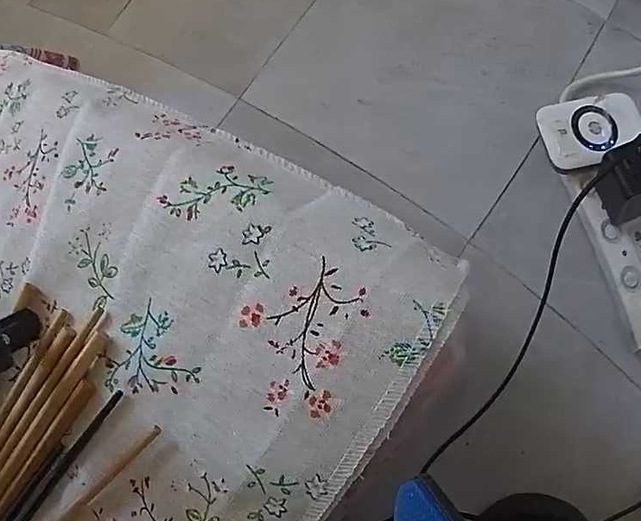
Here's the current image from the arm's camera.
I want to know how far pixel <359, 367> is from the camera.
7.6 in, roughly.
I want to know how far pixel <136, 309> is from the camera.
9.2 in, roughly.
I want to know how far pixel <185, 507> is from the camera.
7.8 in, roughly.
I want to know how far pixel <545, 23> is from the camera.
19.0 in, roughly.
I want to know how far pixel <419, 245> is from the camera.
8.6 in, roughly.
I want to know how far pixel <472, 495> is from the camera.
15.9 in, roughly.
